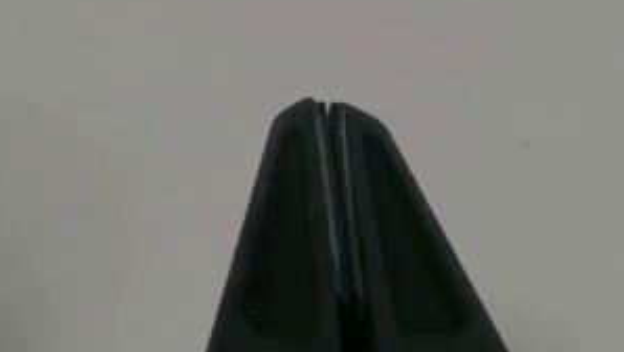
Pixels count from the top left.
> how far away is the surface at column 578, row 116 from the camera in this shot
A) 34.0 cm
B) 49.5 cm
A
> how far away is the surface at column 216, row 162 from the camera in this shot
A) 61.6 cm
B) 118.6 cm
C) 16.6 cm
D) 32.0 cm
D
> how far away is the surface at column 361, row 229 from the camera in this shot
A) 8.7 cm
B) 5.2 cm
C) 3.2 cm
A
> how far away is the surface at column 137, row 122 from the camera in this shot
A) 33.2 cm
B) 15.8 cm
A
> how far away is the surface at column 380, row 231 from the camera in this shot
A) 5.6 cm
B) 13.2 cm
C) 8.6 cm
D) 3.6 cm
C
